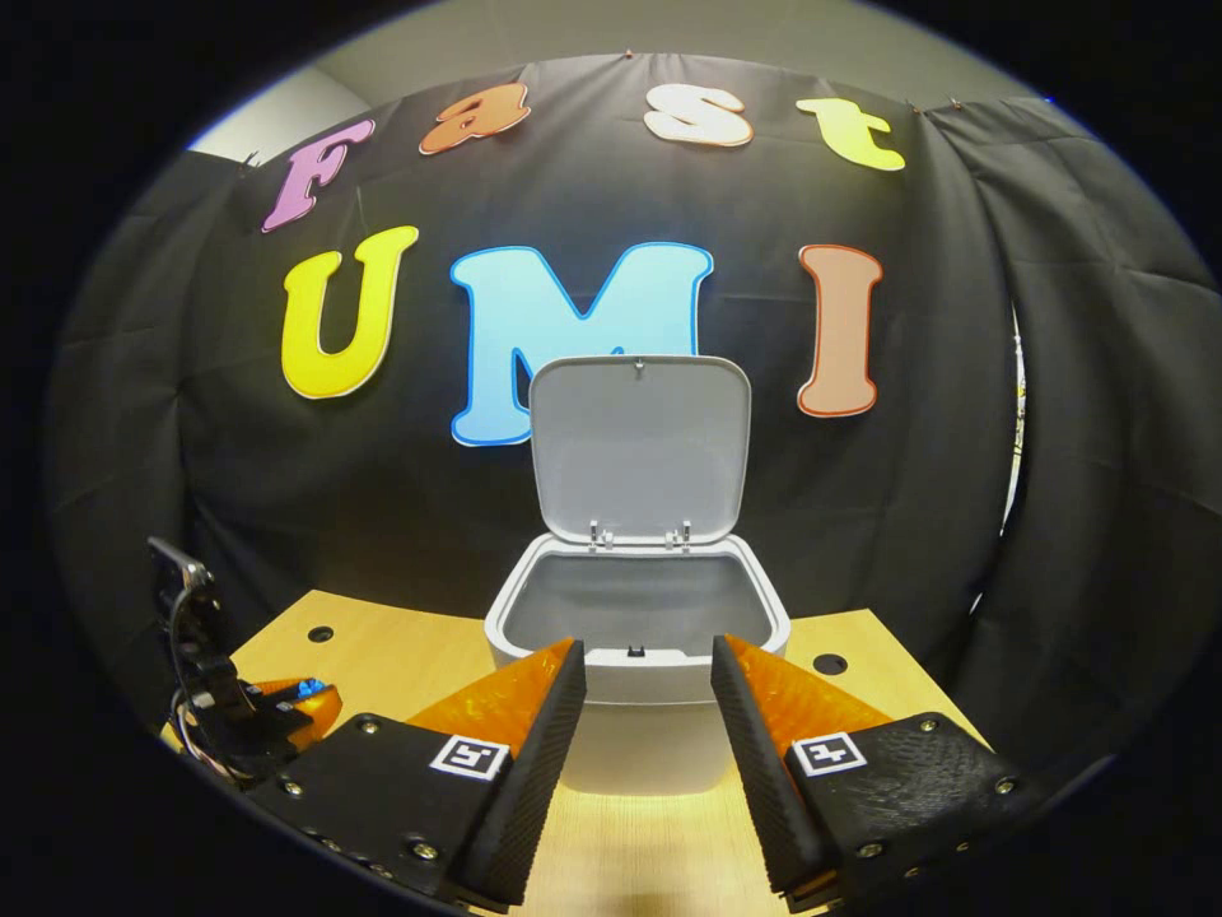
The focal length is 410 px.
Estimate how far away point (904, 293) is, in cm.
50.6
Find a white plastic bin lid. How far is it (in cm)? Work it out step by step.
Location: (639, 418)
Edge pixels: (532, 447), (746, 452)
Span in pixels = sqrt((746 - 532)**2 + (452 - 447)**2) = 214 px
Physical span ~ 18.8 cm
Distance = focal length * physical span / span in pixels = 410 * 18.8 / 214 = 36.0 cm
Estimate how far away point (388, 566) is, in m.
0.581
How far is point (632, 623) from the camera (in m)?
0.439
